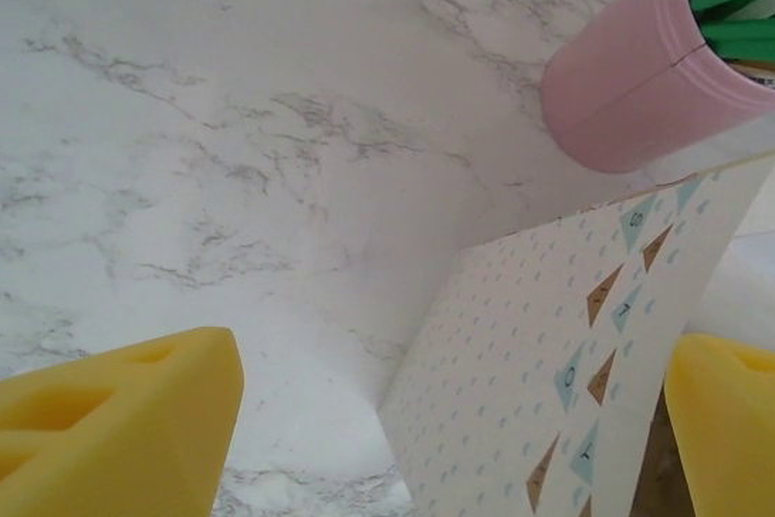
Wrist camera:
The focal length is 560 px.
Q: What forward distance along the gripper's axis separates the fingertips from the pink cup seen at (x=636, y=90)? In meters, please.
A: about 0.219 m
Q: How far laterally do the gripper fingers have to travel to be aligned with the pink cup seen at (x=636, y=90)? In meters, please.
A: 0.096 m right
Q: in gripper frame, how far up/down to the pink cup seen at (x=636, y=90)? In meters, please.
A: 0.026 m down
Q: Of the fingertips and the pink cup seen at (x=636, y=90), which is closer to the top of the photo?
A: the pink cup seen at (x=636, y=90)
